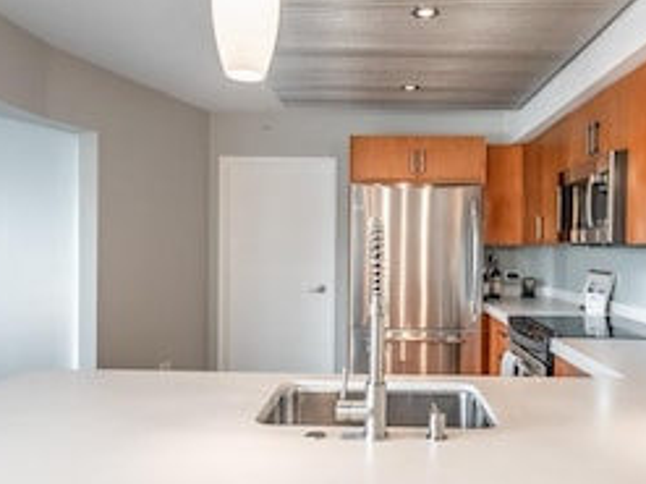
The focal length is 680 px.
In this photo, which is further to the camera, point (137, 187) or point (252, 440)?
point (137, 187)

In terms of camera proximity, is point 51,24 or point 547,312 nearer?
point 51,24

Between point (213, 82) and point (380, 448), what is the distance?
3.55 meters

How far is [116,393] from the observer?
74.6 inches

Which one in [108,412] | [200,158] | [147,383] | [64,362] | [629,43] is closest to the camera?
[108,412]

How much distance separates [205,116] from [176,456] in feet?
14.9

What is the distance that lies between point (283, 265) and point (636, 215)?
3299 millimetres

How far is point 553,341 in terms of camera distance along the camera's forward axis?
9.58 feet

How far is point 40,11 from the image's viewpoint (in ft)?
10.6

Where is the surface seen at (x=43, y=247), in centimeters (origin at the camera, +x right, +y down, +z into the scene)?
(-161, 3, 416)

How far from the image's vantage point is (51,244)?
4.18 meters

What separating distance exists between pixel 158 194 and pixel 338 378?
3223 millimetres

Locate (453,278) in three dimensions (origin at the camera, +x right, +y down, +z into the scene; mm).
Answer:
(952, 263, 4768)

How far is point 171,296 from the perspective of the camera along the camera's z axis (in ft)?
16.5

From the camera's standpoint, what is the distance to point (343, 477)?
119cm

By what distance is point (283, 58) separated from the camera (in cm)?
380

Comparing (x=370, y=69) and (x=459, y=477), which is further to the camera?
(x=370, y=69)

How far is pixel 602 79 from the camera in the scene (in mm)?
3096

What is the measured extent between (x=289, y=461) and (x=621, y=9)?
242 centimetres

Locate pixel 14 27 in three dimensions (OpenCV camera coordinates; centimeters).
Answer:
(-149, -105, 350)

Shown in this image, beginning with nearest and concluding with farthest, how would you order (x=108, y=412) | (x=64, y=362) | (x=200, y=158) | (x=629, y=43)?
(x=108, y=412), (x=629, y=43), (x=64, y=362), (x=200, y=158)

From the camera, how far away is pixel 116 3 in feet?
9.99

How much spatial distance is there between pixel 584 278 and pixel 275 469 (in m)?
3.65
